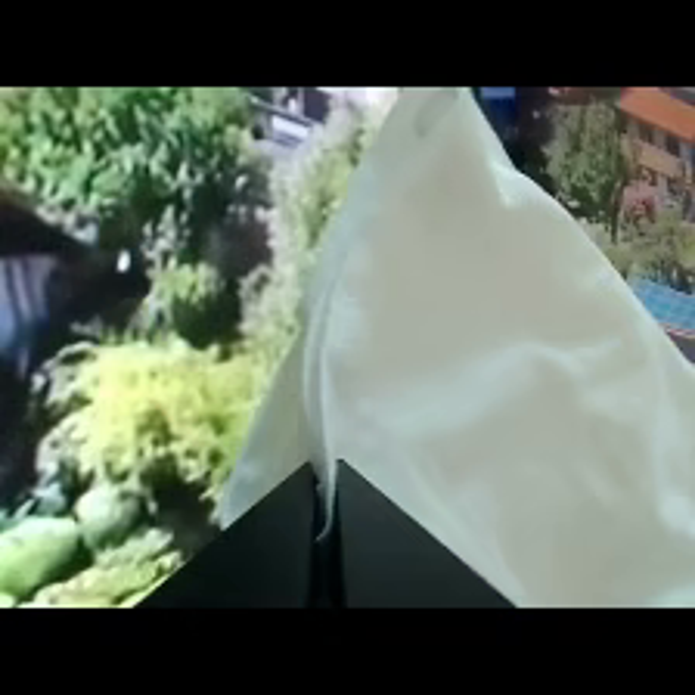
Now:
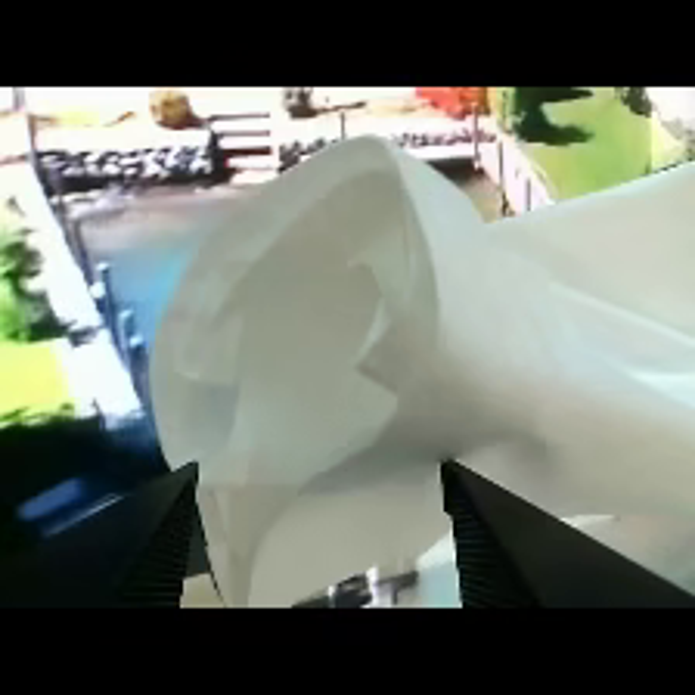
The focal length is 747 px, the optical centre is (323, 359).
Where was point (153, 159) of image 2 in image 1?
out of view
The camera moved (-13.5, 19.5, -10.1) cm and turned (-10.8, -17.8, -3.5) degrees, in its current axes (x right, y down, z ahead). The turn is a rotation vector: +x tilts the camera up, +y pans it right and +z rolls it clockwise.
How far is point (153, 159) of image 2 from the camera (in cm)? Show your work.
Same point in image 1: out of view, so can't triangulate
Depth ≈ 22.3 cm
